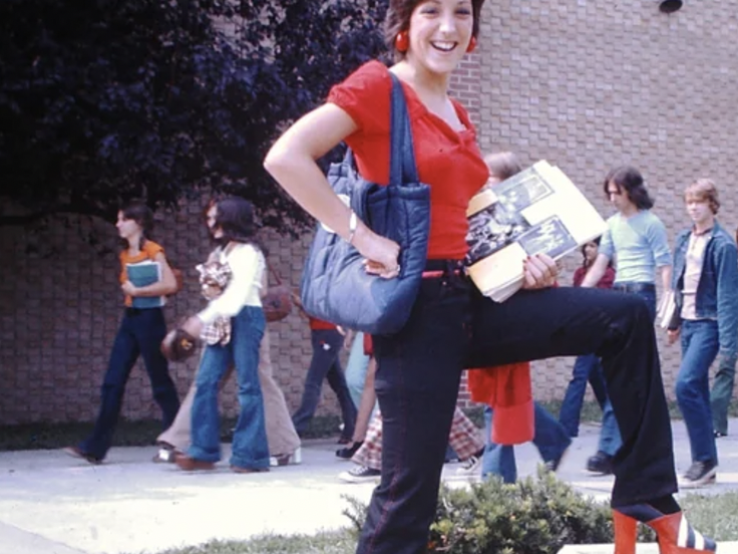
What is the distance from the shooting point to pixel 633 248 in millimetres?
8917

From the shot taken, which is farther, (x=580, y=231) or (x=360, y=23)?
(x=360, y=23)

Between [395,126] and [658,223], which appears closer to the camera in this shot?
[395,126]

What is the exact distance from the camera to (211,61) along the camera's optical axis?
37.0ft

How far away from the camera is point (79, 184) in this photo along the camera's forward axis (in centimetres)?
1199

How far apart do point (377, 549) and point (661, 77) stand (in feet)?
49.9

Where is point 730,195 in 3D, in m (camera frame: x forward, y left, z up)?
(18.21, -4.89, 1.11)

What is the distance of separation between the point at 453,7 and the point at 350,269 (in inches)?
28.6

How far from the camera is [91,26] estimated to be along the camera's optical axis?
37.2 ft

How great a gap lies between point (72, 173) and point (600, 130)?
7783 millimetres

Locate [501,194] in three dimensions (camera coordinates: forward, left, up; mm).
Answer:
(3637, -356, 222)

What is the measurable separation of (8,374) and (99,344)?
978mm

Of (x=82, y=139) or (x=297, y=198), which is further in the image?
(x=82, y=139)

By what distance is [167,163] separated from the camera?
10.9 meters

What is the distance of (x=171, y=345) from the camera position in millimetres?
9353

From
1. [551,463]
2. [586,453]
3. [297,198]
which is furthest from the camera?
[586,453]

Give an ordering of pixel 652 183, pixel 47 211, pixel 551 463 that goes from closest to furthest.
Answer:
pixel 551 463, pixel 47 211, pixel 652 183

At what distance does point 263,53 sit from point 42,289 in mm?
3975

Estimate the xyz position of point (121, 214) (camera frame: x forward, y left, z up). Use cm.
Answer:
(1008, 180, 46)

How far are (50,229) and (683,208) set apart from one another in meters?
8.09

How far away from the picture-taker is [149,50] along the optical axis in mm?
11776

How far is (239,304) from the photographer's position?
9563 millimetres

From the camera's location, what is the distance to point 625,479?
3.52 m
